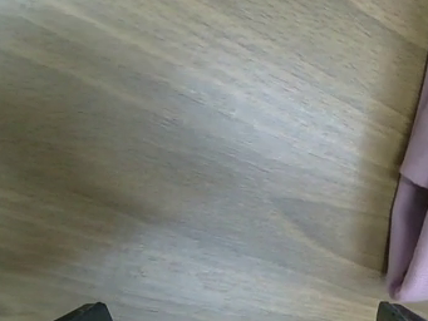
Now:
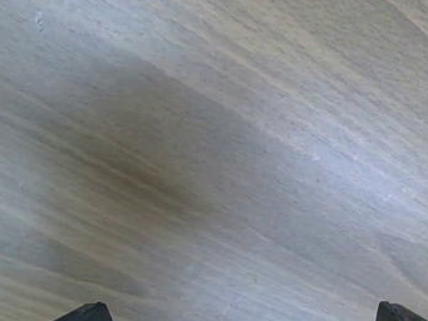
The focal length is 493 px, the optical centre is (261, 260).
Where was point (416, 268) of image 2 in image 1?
[323, 230]
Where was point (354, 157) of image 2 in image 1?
[233, 114]
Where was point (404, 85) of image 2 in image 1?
[279, 23]
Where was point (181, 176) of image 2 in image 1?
[21, 164]
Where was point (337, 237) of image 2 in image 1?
[228, 209]
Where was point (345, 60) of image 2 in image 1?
out of view
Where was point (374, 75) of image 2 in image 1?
[241, 14]
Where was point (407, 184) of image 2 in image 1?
[299, 138]
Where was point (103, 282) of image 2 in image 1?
out of view
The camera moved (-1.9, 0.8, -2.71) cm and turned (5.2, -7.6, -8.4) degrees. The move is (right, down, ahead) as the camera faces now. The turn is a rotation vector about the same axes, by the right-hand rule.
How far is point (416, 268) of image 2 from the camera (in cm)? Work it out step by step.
In image 1: (323, 230)
Lens distortion: small
Corrected for the turn = (323, 230) rotated by (-5.2, 7.6, 8.4) degrees = (391, 289)
Parallax in x = 391 - 416 = -25 px
Pixels from centre = 391 - 261 = 130 px
Depth = (focal length * move right - pixels from centre * move ahead) / parallax = (493 * (-1.9) - 130 * (-2.71)) / (-25) = (-936.7 - (-352.3)) / (-25) = -584.4 / (-25) = 23.4 cm
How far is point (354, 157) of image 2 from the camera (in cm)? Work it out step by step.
In image 1: (233, 114)
Lens distortion: small
Corrected for the turn = (233, 114) rotated by (-5.2, 7.6, 8.4) degrees = (316, 163)
Parallax in x = 316 - 354 = -38 px
Pixels from centre = 316 - 261 = 55 px
Depth = (focal length * move right - pixels from centre * move ahead) / parallax = (493 * (-1.9) - 55 * (-2.71)) / (-38) = (-936.7 - (-149.05)) / (-38) = -787.65 / (-38) = 20.7 cm
